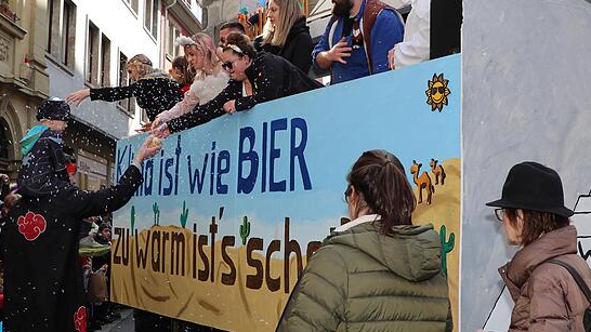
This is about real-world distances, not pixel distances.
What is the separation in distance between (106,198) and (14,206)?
0.56 metres

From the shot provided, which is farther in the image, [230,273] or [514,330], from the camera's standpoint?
[230,273]

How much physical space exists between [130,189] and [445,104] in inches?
96.7

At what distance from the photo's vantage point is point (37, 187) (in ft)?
16.4

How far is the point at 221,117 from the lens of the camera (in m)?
5.19

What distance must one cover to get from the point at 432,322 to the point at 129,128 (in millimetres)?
27768

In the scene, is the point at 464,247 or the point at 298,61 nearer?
the point at 464,247

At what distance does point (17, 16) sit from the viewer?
18.3 meters

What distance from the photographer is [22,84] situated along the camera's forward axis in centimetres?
1804

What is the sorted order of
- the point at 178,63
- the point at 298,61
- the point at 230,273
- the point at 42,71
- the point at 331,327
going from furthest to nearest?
the point at 42,71 → the point at 178,63 → the point at 298,61 → the point at 230,273 → the point at 331,327

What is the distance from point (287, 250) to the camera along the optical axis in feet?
14.0

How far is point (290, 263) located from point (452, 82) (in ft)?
4.77

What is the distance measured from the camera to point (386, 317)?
257 cm

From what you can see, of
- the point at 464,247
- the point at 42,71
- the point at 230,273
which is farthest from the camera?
the point at 42,71

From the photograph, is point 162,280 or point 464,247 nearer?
point 464,247

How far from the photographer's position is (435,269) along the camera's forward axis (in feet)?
8.54

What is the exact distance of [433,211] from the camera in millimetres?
3272

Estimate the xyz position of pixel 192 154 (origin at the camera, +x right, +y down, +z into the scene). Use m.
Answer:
(-0.67, -0.08, 5.56)

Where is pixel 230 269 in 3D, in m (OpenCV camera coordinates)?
(-0.37, 0.59, 4.88)

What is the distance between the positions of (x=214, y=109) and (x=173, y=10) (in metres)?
33.6

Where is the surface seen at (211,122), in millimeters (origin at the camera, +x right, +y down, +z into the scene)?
(-522, -270, 5315)

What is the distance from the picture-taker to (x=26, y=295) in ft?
16.0

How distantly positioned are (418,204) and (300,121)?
1.07m
